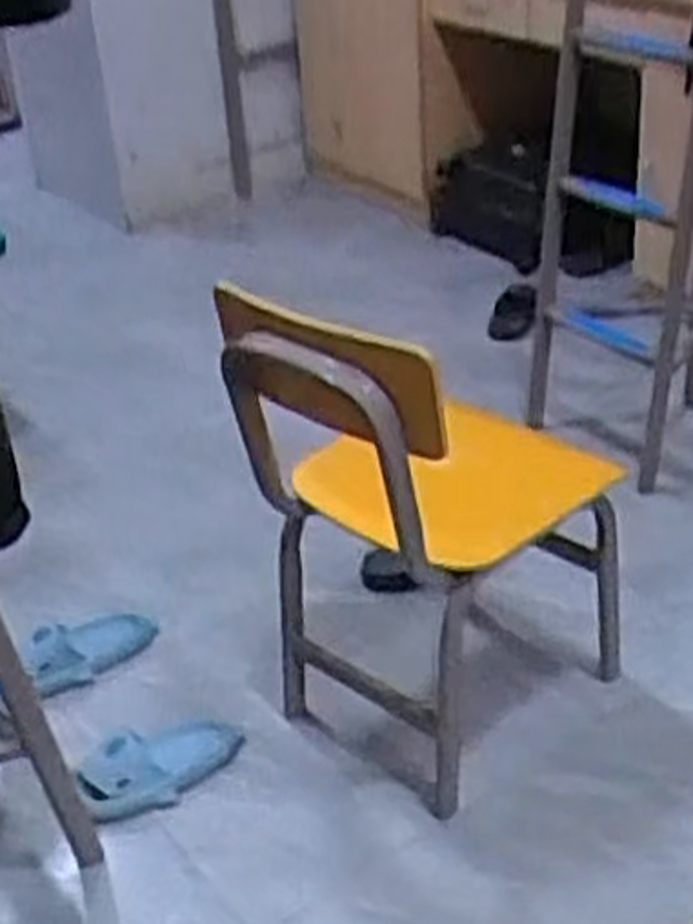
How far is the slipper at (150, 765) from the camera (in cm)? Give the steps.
Edge pixels: (78, 786), (245, 740)
Real size parallel to the image plane ≈ 25.0 cm
Size in pixels = √((245 − 78)² + (786 − 740)²) = 173 px
Focal length ≈ 1300 px
Depth = focal length × real size ÷ size in pixels = 1300 × 25.0 ÷ 173 = 187.9 cm
